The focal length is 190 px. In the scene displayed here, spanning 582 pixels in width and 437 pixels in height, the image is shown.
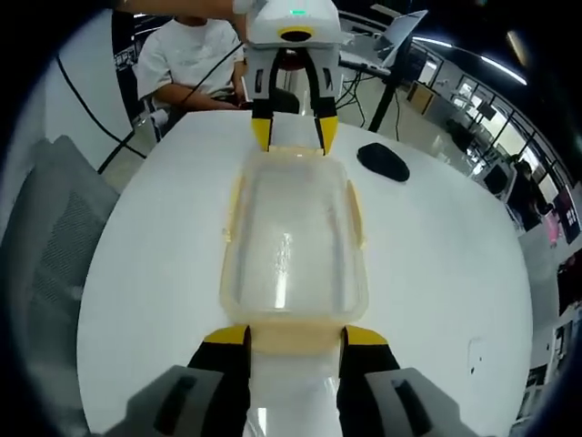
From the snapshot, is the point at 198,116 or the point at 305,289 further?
the point at 198,116

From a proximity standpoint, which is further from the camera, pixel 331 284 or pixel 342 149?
pixel 342 149

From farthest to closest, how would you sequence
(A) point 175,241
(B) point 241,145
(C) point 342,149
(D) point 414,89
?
1. (D) point 414,89
2. (C) point 342,149
3. (B) point 241,145
4. (A) point 175,241

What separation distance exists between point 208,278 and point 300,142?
261 mm

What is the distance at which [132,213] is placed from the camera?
0.20 metres

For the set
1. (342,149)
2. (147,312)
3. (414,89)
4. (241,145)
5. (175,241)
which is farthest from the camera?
(414,89)

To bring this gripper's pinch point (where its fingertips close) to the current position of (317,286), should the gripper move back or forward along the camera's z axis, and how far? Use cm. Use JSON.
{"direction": "forward", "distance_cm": 4.2}

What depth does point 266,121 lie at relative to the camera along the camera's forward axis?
0.573 ft

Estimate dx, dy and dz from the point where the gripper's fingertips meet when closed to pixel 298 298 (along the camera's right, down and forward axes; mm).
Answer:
(-6, 3, 34)

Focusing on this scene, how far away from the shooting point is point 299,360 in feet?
0.49

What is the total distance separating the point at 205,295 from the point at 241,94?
783mm

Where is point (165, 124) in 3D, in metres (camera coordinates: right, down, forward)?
(-0.496, -0.421, 0.535)

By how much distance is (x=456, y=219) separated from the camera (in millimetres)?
280

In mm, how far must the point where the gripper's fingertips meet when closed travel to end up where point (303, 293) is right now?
37

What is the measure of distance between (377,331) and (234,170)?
0.904 ft

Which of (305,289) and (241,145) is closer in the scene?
(305,289)

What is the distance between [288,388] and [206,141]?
37.3cm

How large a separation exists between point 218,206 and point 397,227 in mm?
243

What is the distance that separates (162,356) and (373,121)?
32.97 inches

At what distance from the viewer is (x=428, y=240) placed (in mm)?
240

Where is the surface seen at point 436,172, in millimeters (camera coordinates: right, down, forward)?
(348, -144, 349)

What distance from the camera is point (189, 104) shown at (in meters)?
0.55

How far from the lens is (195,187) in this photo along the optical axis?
23.4cm

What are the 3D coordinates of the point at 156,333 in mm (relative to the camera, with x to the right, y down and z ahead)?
(-139, 104, 139)

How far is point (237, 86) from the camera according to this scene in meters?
0.61

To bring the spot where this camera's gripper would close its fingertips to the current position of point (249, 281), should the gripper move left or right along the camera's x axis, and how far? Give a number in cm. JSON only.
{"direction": "left", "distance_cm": 5.0}

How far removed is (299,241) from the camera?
0.617ft
